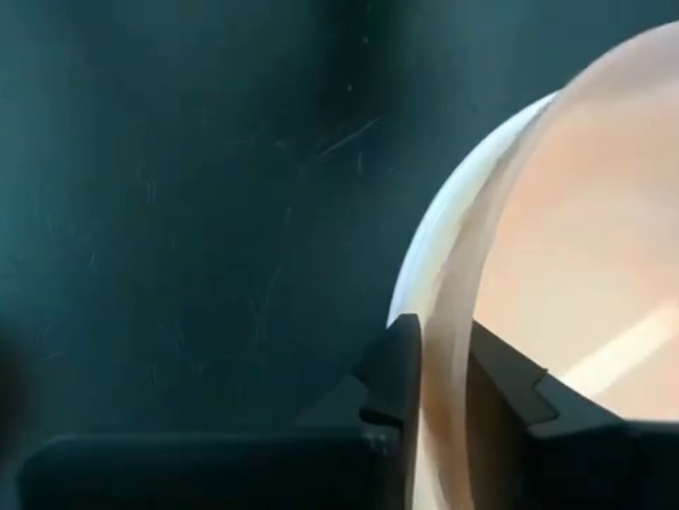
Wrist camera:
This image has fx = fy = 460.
Depth of pixel (519, 485) from the viewer? Answer in a sentence.
Its depth is about 61 mm.
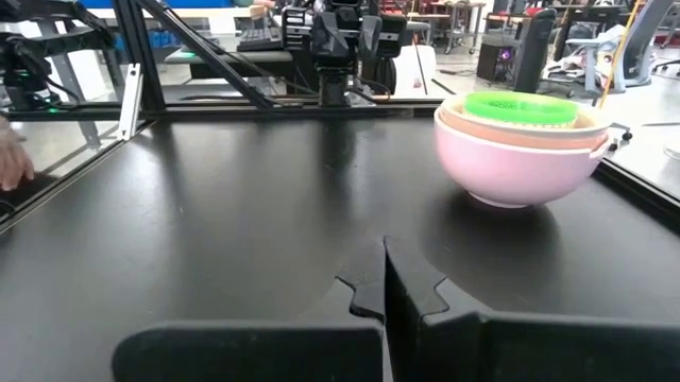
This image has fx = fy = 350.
Depth of pixel (328, 113) from the viewer? Answer in a sentence.
Its depth is about 710 mm.
